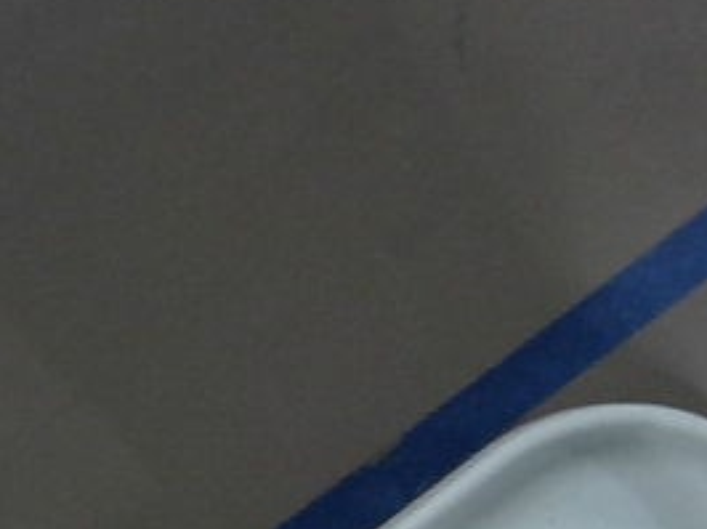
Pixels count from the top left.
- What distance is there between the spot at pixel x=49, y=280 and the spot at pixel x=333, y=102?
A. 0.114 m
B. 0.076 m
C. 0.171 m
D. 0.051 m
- D
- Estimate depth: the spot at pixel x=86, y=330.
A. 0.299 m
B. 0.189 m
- B
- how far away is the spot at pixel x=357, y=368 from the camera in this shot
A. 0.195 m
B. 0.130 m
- A
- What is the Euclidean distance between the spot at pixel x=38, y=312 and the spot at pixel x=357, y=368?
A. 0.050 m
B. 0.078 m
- A
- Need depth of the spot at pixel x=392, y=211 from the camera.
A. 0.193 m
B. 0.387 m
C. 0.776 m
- A
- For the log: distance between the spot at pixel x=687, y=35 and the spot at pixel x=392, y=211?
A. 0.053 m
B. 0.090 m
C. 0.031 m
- A
